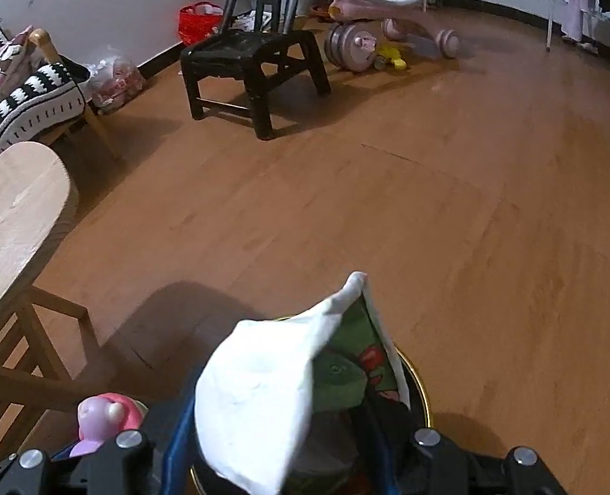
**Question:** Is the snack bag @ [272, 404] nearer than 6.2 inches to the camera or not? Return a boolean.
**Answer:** true

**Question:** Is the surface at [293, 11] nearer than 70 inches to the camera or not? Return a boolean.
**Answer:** true

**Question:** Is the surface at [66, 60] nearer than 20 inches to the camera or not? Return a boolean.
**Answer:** false

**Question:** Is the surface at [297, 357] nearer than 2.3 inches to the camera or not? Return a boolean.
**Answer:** false

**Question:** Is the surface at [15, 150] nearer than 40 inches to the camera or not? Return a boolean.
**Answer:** true

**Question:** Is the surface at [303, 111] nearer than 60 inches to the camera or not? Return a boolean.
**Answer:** true

